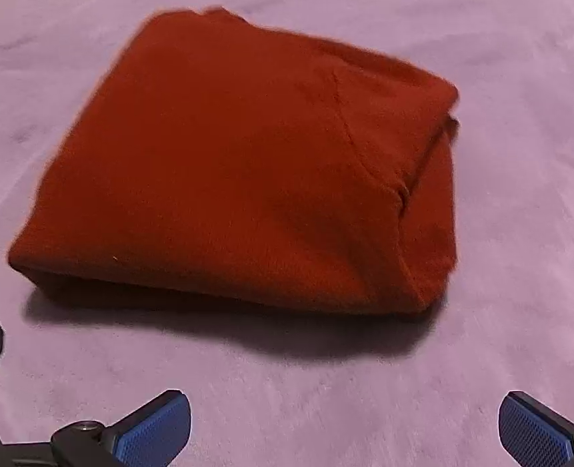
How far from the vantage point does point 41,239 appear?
0.792 ft

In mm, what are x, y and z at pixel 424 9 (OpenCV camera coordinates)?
(139, -242, 479)

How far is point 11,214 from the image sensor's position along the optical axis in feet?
1.051

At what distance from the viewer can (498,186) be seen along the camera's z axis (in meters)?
0.311

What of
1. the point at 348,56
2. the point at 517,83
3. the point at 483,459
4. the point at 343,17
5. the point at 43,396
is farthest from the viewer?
the point at 343,17

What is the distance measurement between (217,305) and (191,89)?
5.25 inches

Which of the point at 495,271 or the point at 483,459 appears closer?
the point at 483,459

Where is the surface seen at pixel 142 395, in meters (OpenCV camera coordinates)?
(-0.074, 0.079, 0.233)

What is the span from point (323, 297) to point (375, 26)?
0.333m

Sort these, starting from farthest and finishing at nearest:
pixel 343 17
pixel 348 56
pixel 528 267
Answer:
pixel 343 17, pixel 348 56, pixel 528 267

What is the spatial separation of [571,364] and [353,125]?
0.567ft

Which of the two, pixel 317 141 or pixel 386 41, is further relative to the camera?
pixel 386 41

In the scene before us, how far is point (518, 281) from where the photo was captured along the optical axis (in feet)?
0.851

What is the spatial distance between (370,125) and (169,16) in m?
0.215

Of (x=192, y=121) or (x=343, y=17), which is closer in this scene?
(x=192, y=121)

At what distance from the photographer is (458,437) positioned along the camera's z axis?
206mm

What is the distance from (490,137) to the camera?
34.3 cm

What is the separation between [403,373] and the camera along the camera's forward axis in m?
0.232

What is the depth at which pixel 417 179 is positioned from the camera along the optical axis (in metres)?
0.259

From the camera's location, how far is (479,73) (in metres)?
0.398

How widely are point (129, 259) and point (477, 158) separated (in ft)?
0.784

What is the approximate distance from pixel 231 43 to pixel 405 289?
0.750 ft

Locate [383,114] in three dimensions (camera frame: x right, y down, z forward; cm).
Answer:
(5.4, -6.9, 27.8)
